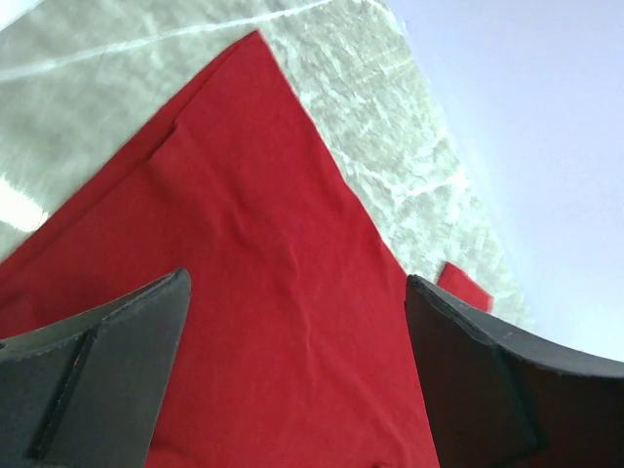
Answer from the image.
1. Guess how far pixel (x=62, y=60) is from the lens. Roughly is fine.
About 21 centimetres.
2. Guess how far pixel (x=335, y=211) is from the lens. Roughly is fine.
About 36 centimetres.
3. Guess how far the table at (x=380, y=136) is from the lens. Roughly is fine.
About 41 centimetres.
